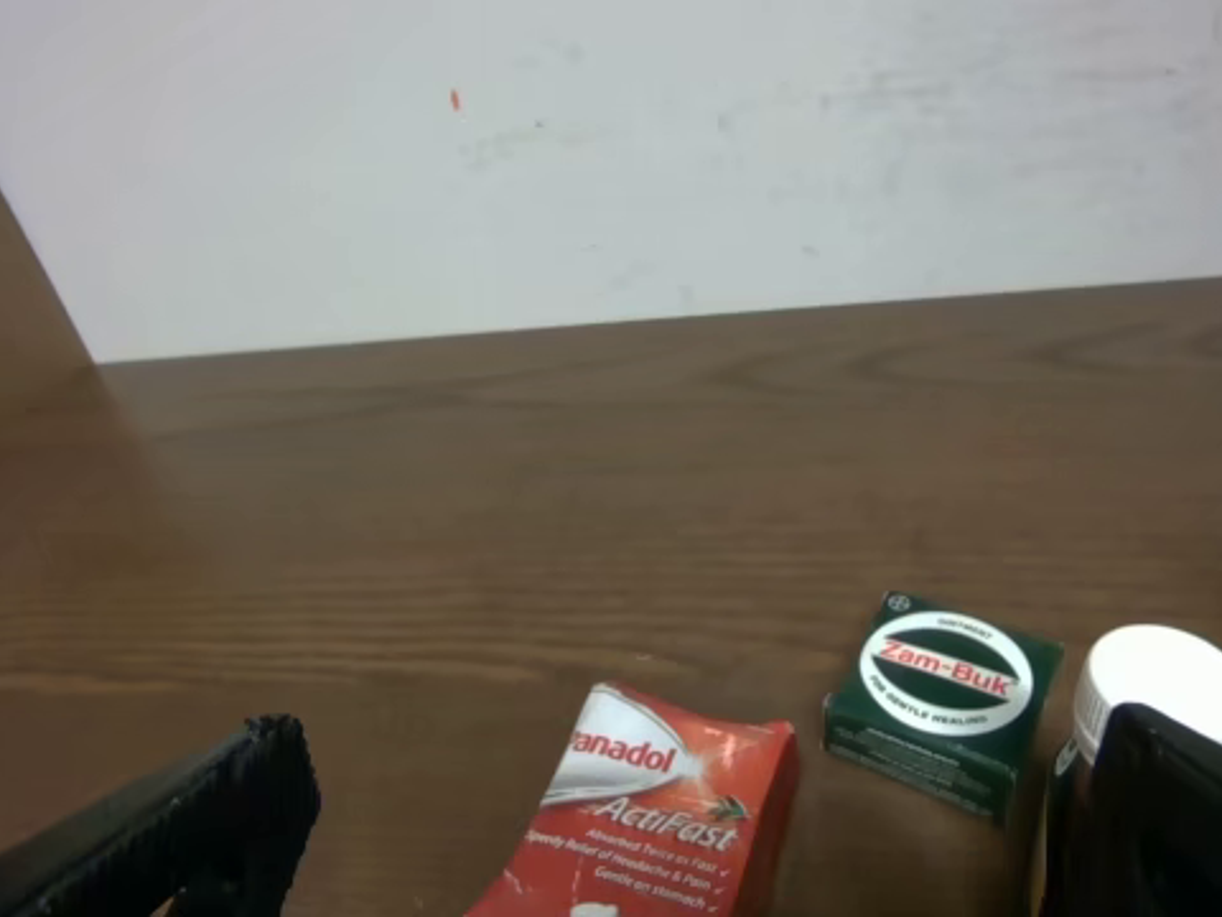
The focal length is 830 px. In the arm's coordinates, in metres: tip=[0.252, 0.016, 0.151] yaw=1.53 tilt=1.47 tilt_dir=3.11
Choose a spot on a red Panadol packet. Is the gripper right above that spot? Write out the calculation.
Red Panadol packet: at (658, 826)
Where the gripper would land: below the image
Gap right in the image ≈ -0.016 m
Gap up in the image ≈ 0.077 m
Image right, in the arm's axes = (cos(yaw), sin(yaw)) = (cos(1.53), sin(1.53)) = (0.041, 0.999)
Image up, in the arm's axes = (-sin(yaw), cos(yaw)) = (-0.999, 0.041)
Move = gap right × image right + gap up × image up = -0.016 × (0.041, 0.999) + 0.077 × (-0.999, 0.041) = (-0.078, -0.013) m
New position = tip + move = (0.252, 0.016) + (-0.078, -0.013) = (0.174, 0.003) m
Distance to move = √((-0.078)² + (-0.013)²) = 0.079 m
Lined up (within 0.02 m)? 0.079 ≥ 0.02, so no
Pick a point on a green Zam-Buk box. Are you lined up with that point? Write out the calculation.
Green Zam-Buk box: at (935, 709)
Where the gripper would land: below the image
Gap right in the image ≈ 0.071 m
Gap up in the image ≈ 0.120 m
Image right, in the arm's axes = (cos(yaw), sin(yaw)) = (cos(1.53), sin(1.53)) = (0.041, 0.999)
Image up, in the arm's axes = (-sin(yaw), cos(yaw)) = (-0.999, 0.041)
Move = gap right × image right + gap up × image up = 0.071 × (0.041, 0.999) + 0.120 × (-0.999, 0.041) = (-0.117, 0.076) m
New position = tip + move = (0.252, 0.016) + (-0.117, 0.076) = (0.135, 0.092) m
Distance to move = √((-0.117)² + 0.076²) = 0.140 m
Lined up (within 0.02 m)? 0.140 ≥ 0.02, so no
